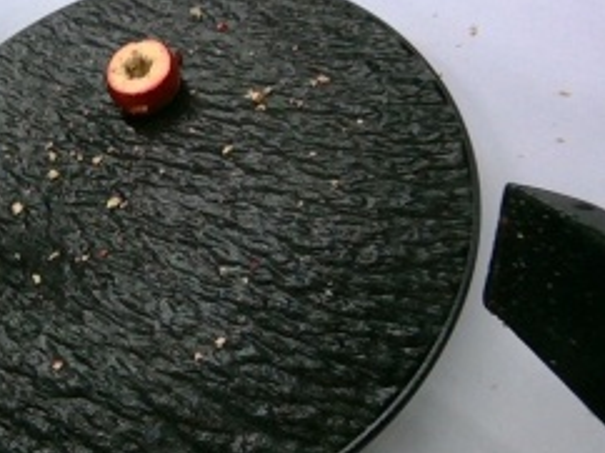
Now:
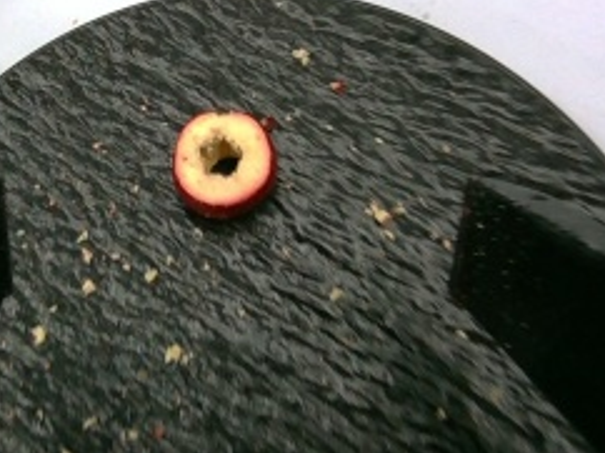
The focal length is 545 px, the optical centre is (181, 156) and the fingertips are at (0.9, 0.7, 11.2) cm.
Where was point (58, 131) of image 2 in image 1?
[32, 84]
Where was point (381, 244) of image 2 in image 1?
[257, 115]
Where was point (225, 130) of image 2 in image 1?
[140, 50]
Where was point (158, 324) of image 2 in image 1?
[103, 191]
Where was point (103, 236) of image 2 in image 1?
[64, 140]
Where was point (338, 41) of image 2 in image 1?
out of view
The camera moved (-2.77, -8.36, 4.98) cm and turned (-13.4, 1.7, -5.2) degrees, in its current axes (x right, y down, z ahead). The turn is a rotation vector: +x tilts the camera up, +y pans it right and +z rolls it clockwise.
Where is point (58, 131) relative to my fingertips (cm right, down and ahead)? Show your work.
Match in image 1: (32, 84)
Lens distortion: small
Without the rotation = (32, 84) rotated by (13.4, -1.7, 5.2) degrees = (18, -69)
Parallax in y = -69 - 131 = -200 px
Pixels from centre = -69 - 156 = -225 px
Depth = (focal length · move down - pixels from centre · move ahead) / parallax = (545 · (-8.36) - (-225) · 4.98) / (-200) = (-4556.2 - (-1120.5)) / (-200) = -3435.7 / (-200) = 17.2 cm
Right of the camera = (x - centre x) · depth / focal length = (58 - 181) · 17.2 / 545 = -3.9 cm
Down from the camera = (y - centre y) · depth / focal length = (131 - 156) · 17.2 / 545 = -0.8 cm
Offset = (right, down, depth) - fingertips = (-3.9, -0.8, 17.2) - (0.9, 0.7, 11.2) = (-4.8, -1.5, 6.0) cm
Between the fingers? no
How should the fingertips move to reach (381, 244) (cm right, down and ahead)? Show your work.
Match in image 1: (257, 115)
Lens distortion: small
Without the rotation = (257, 115) rotated by (13.4, -1.7, 5.2) degrees = (253, -11)
Parallax in y = -11 - 244 = -255 px
Pixels from centre = -11 - 156 = -167 px
Depth = (focal length · move down - pixels from centre · move ahead) / parallax = (545 · (-8.36) - (-167) · 4.98) / (-255) = (-4556.2 - (-831.66)) / (-255) = -3724.54 / (-255) = 14.6 cm
Right of the camera = (x - centre x) · depth / focal length = (381 - 181) · 14.6 / 545 = 5.4 cm
Down from the camera = (y - centre y) · depth / focal length = (244 - 156) · 14.6 / 545 = 2.4 cm
Offset = (right, down, depth) - fingertips = (5.4, 2.4, 14.6) - (0.9, 0.7, 11.2) = (4.5, 1.7, 3.4) cm
Between the fingers? no
